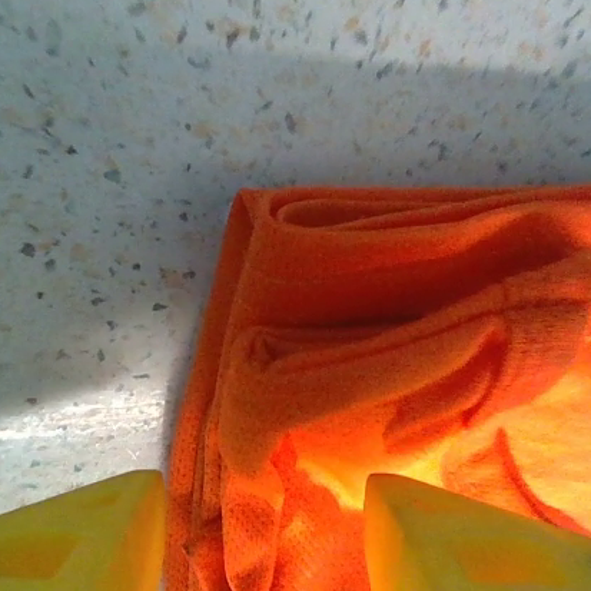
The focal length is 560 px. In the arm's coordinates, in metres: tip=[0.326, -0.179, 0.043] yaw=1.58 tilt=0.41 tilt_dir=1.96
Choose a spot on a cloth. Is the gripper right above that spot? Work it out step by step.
Cloth: pixel (502, 348)
Where the gripper would land: (248, 477)
Offset right in the picture ≈ 0.038 m
Offset up in the picture ≈ 0.025 m
Picture right, in the arm's axes = (cos(yaw), sin(yaw)) = (cos(1.58), sin(1.58)) = (-0.009, 1.000)
Picture up, in the arm's axes = (-sin(yaw), cos(yaw)) = (-1.000, -0.009)
Move = offset right × picture right + offset up × picture up = 0.038 × (-0.009, 1.000) + 0.025 × (-1.000, -0.009) = (-0.025, 0.038) m
Goal = tip + move = (0.326, -0.179) + (-0.025, 0.038) = (0.301, -0.141) m
Length of the move = √((-0.025)² + 0.038²) = 0.045 m
Lined up (within 0.02 m)? 0.045 ≥ 0.02, so no
